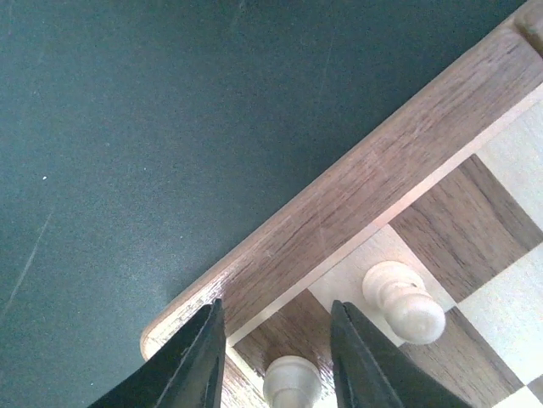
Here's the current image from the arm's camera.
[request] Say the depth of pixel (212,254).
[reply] Roughly 125 mm from the viewpoint.
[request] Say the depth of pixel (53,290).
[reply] Roughly 133 mm from the viewpoint.
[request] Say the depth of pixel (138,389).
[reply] Roughly 53 mm from the viewpoint.
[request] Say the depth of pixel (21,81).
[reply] Roughly 127 mm from the viewpoint.
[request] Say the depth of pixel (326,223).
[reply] Roughly 95 mm from the viewpoint.
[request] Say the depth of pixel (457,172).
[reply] Roughly 90 mm from the viewpoint.
